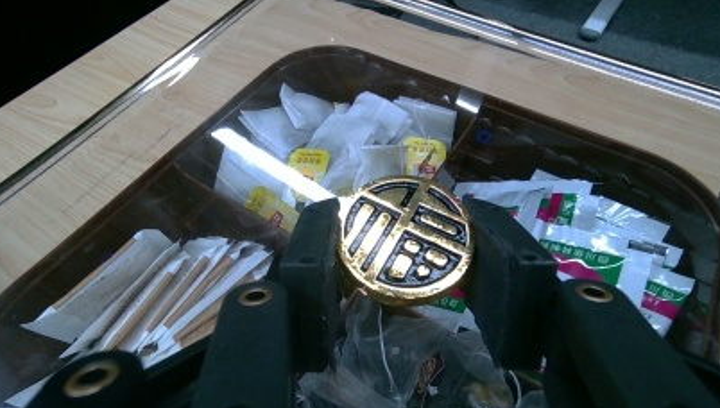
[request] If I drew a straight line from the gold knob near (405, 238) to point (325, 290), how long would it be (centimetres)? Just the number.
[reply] 2.5
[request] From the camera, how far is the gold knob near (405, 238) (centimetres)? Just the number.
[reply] 8.9
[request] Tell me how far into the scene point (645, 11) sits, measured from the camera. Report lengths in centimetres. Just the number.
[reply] 141.5
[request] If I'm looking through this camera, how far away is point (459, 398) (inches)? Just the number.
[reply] 5.6
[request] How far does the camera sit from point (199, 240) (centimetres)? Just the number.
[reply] 22.3
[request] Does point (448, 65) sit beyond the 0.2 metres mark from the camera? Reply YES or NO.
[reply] YES.
